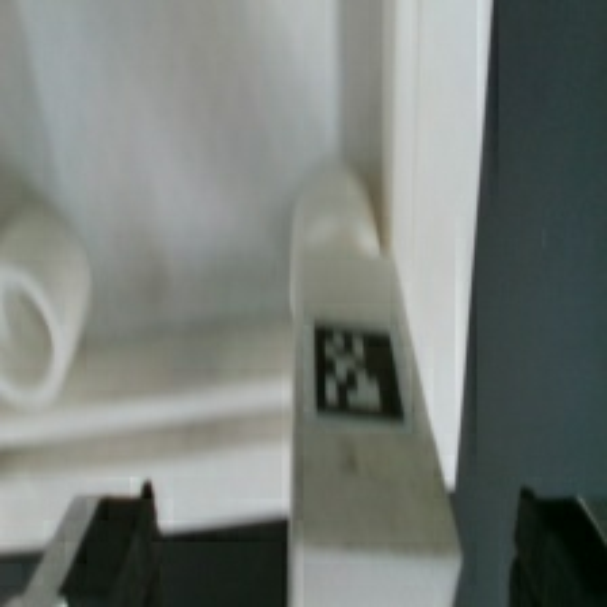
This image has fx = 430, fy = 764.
Operator: How far would I have to move to get from the surface at (421, 166) to the surface at (210, 548) in a straight line? In inches, please. Leave out the unit.
Robot: 6.4
Operator: From where this photo was taken, how far away is the surface at (415, 345)? In inches, please. Leave out the unit.
Robot: 6.3
Operator: How far is the surface at (220, 321) from where the picture was taken? In inches, please. Leave out the unit.
Robot: 7.4
